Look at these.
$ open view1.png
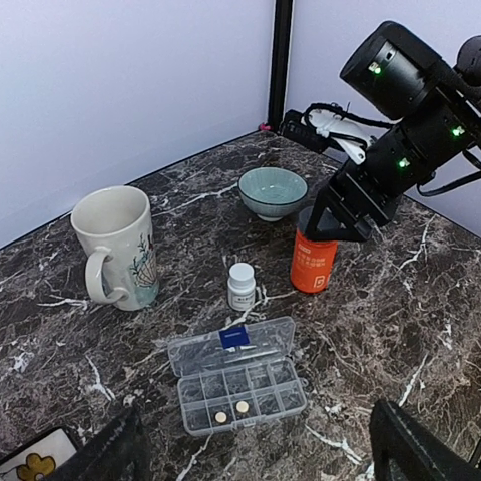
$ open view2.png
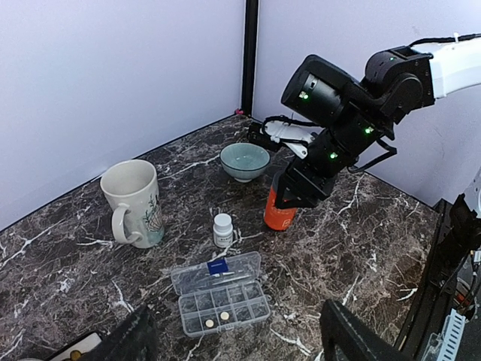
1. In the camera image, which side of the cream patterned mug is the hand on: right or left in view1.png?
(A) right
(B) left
A
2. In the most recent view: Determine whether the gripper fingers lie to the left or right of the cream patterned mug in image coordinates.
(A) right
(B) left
A
